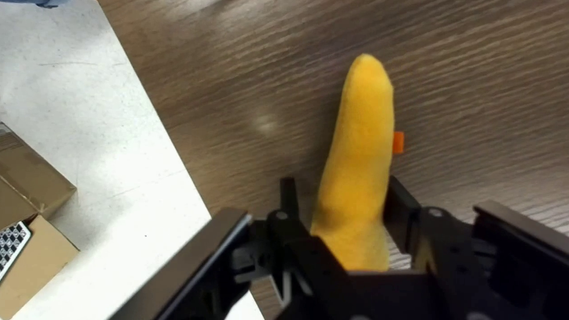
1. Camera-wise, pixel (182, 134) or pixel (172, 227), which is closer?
pixel (182, 134)
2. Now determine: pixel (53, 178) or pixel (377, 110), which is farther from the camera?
pixel (53, 178)
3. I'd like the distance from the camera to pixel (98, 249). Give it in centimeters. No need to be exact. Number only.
109
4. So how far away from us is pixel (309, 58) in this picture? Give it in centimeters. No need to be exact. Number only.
15
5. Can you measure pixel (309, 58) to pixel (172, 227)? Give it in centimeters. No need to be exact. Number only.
98
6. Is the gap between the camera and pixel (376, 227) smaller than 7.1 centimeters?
No.
